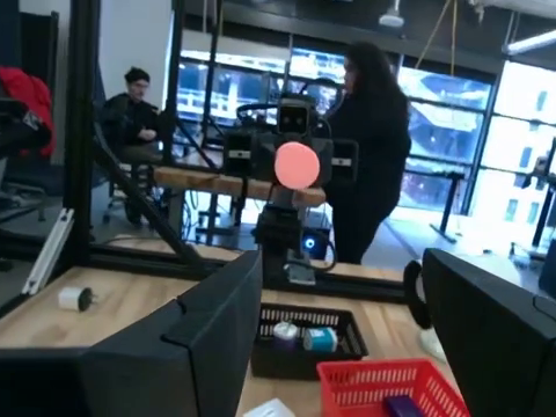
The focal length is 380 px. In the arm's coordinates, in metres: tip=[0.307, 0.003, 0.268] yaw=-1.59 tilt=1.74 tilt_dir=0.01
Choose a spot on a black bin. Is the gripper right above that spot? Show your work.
Black bin: at (278, 364)
Going straight down, the gripper lands: below the image
Error right in the image ≈ -0.024 m
Error up in the image ≈ 0.314 m
Image right, in the arm's axes = (cos(yaw), sin(yaw)) = (cos(-1.59), sin(-1.59)) = (-0.019, -1.000)
Image up, in the arm's axes = (-sin(yaw), cos(yaw)) = (1.000, -0.019)
Move = error right * image right + error up * image up = -0.024 * (-0.019, -1.000) + 0.314 * (1.000, -0.019) = (0.314, 0.018) m
New position = tip + move = (0.307, 0.003) + (0.314, 0.018) = (0.621, 0.021) m
Distance to move = sqrt(0.314^2 + 0.018^2) = 0.315 m
Lined up (within 0.02 m)? 0.315 >= 0.02, so no
